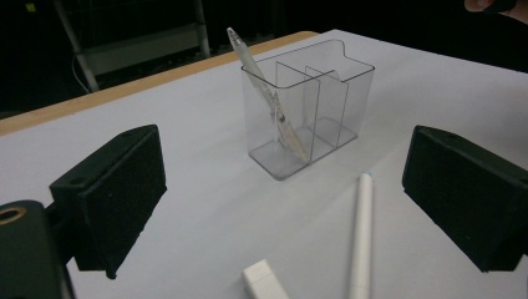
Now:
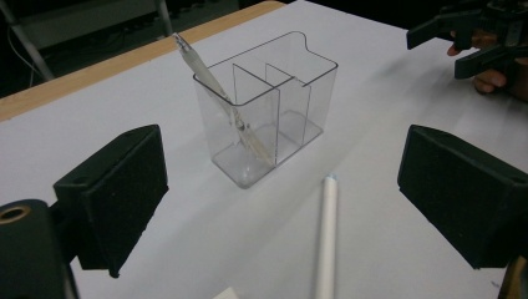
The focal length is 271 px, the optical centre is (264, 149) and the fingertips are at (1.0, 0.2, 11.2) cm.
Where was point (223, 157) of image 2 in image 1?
[260, 152]
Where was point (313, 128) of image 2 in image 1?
[348, 133]
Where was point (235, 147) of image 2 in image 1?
[273, 144]
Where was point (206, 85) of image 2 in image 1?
[252, 73]
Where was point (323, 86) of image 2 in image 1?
[359, 87]
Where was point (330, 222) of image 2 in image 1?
[365, 212]
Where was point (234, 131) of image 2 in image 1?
[274, 124]
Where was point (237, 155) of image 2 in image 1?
[274, 150]
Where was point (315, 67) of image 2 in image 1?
[353, 69]
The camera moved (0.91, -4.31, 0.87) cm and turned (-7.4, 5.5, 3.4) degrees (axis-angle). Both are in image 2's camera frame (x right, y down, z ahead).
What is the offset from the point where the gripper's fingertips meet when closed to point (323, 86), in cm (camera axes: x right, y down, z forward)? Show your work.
Same point in image 1: (359, 87)
Lens distortion: small
With the camera's turn undone = (359, 87) rotated by (7.4, -5.5, -3.4) degrees = (329, 46)
Shift in y = 46 - 86 = -40 px
Pixels from centre = 46 - 149 = -103 px
Depth = (focal length · move down - pixels from centre · move ahead) / shift = (271 · (-4.31) - (-103) · 0.87) / (-40) = (-1168.01 - (-89.61)) / (-40) = -1078.4 / (-40) = 27.0 cm
Right of the camera = (x - centre x) · depth / focal length = (323 - 264) · 27.0 / 271 = 5.9 cm
Down from the camera = (y - centre y) · depth / focal length = (86 - 149) · 27.0 / 271 = -6.3 cm
Offset = (right, down, depth) - fingertips = (5.9, -6.3, 27.0) - (1.0, 0.2, 11.2) = (4.9, -6.5, 15.8) cm
Would the fingertips close on that exact spot? no
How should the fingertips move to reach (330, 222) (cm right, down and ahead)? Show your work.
Same point in image 1: (365, 212)
Lens distortion: small
With the camera's turn undone = (365, 212) rotated by (7.4, -5.5, -3.4) degrees = (337, 170)
Shift in y = 170 - 222 = -52 px
Pixels from centre = 170 - 149 = 21 px
Depth = (focal length · move down - pixels from centre · move ahead) / shift = (271 · (-4.31) - 21 · 0.87) / (-52) = (-1168.01 - 18.27) / (-52) = -1186.28 / (-52) = 22.8 cm
Right of the camera = (x - centre x) · depth / focal length = (330 - 264) · 22.8 / 271 = 5.6 cm
Down from the camera = (y - centre y) · depth / focal length = (222 - 149) · 22.8 / 271 = 6.1 cm
Offset = (right, down, depth) - fingertips = (5.6, 6.1, 22.8) - (1.0, 0.2, 11.2) = (4.6, 5.9, 11.6) cm
Would the fingertips close on that exact spot? no
